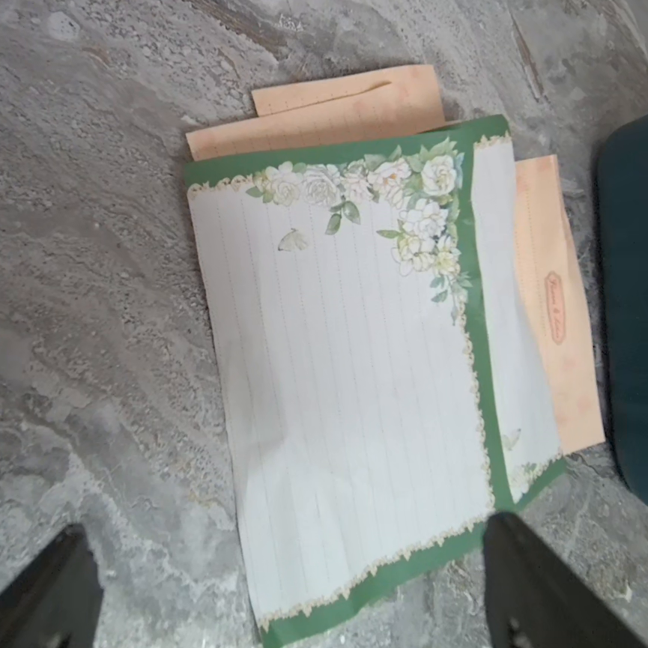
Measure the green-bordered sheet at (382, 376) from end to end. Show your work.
True size ≈ 16.7 cm
Opposite edges: (347, 144), (413, 576)
Apparent size = √((413 − 347)² + (576 − 144)²) = 437 px
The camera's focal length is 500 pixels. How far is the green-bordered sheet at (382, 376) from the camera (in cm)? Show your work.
Depth = focal length × true size / apparent size = 500 × 16.7 / 437 = 19.1 cm
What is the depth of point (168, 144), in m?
0.192
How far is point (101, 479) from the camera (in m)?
0.165
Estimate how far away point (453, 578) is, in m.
0.225
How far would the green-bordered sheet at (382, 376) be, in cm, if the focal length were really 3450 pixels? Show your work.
Depth = focal length × true size / apparent size = 3450 × 16.7 / 437 = 131.8 cm
